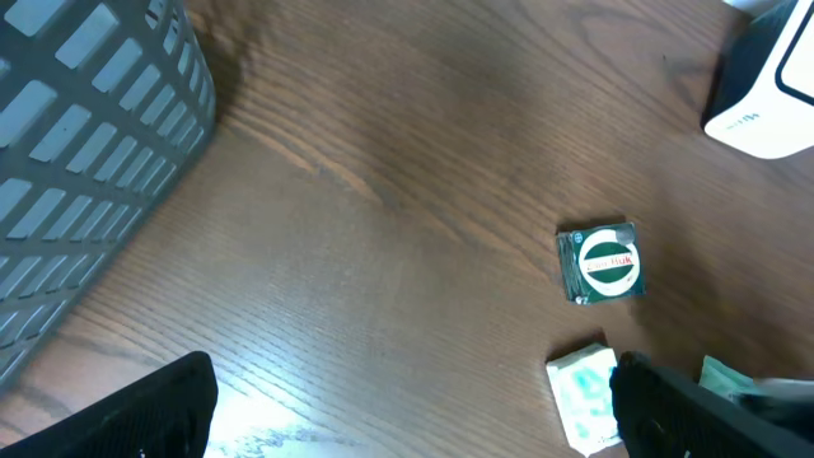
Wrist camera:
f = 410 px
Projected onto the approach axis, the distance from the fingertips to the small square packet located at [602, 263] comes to 22.9 cm.
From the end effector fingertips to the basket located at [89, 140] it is 18.1 cm.
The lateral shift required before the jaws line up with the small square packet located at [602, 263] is 16.2 cm to the right.
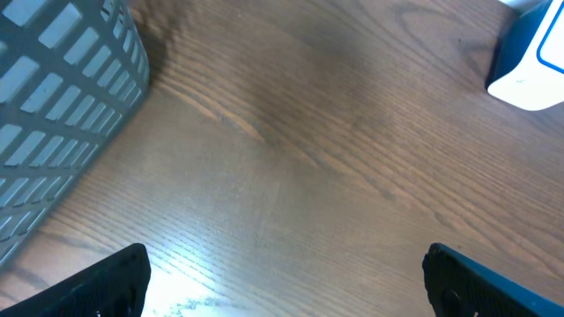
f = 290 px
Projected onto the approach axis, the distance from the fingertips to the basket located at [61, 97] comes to 10.9 cm.
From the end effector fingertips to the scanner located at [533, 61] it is 42.3 cm.
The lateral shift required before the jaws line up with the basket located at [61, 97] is 14.2 cm to the left.
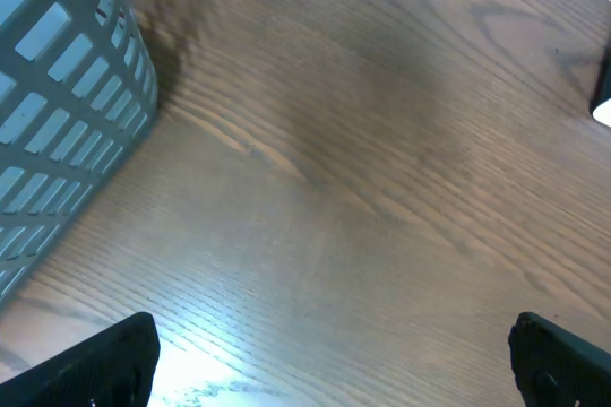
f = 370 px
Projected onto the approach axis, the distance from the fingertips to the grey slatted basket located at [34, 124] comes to 10.2 cm.
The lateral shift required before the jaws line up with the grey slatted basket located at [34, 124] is 14.2 cm to the left.
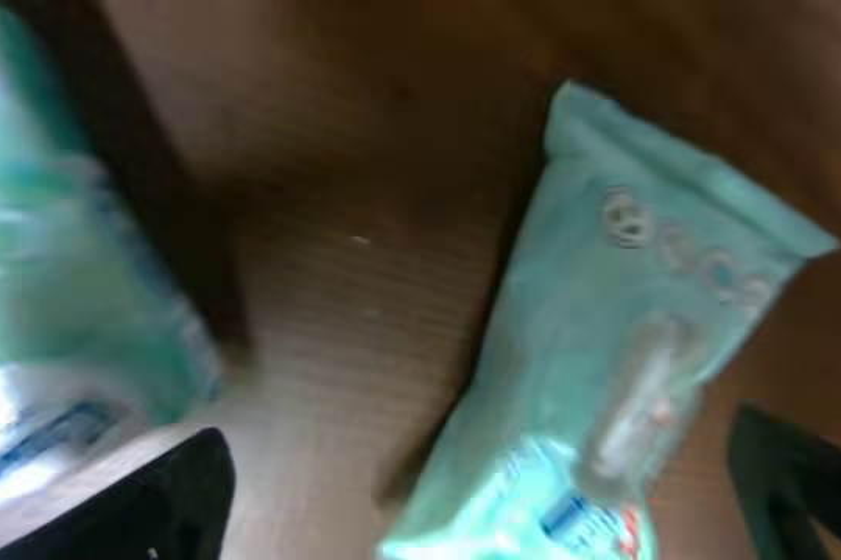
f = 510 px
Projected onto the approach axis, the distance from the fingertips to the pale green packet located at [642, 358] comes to 2.8 cm.
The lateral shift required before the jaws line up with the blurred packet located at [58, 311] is 6.6 cm to the left.
